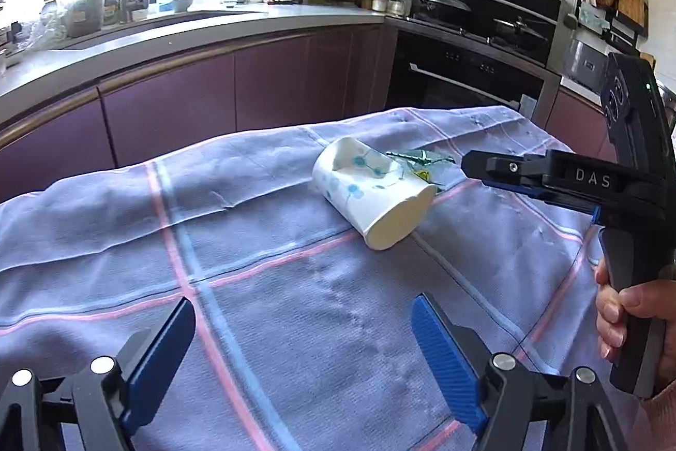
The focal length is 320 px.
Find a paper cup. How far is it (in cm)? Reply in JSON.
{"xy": [373, 190], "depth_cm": 20.9}
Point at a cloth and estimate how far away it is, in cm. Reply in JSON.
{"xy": [304, 426], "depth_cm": 12.6}
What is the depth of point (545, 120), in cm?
111.7
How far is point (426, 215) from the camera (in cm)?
25.8
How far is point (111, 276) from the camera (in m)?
0.178
